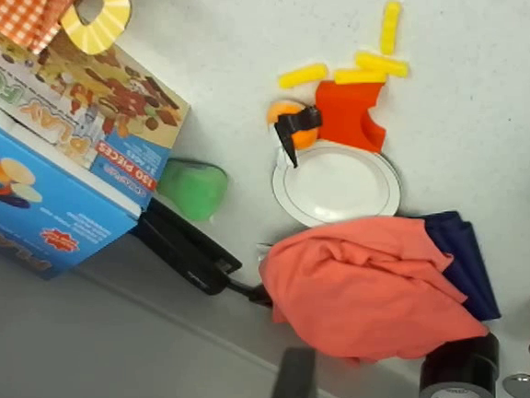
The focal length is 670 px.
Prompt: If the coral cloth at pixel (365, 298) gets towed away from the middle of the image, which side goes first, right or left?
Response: Right.

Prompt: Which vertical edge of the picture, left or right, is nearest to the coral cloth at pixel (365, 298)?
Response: Right.

